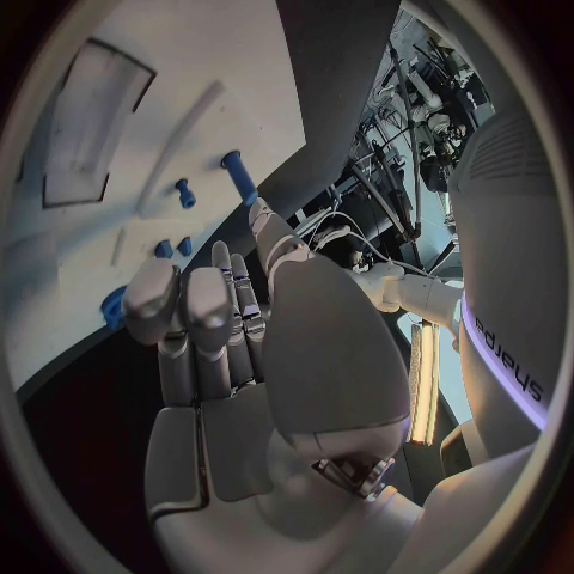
(1) Say the depth of the spot at pixel (258,111). Use meters.
Solution: The spot at pixel (258,111) appears at a camera distance of 0.109 m.
(2) Can you tell me which is farther away, the spot at pixel (227,190) or the spot at pixel (221,139)?
Solution: Depth comparison of the spot at pixel (227,190) and the spot at pixel (221,139): the farther is the spot at pixel (227,190).
(3) Is the spot at pixel (229,113) more in the foreground than the spot at pixel (295,188)? True or false?
Solution: true
(4) Figure out whether the spot at pixel (402,158) or the spot at pixel (182,201) is nearer the camera.
Solution: Looking at the spot at pixel (182,201) and the spot at pixel (402,158), what sits nearer the lens is the spot at pixel (182,201).
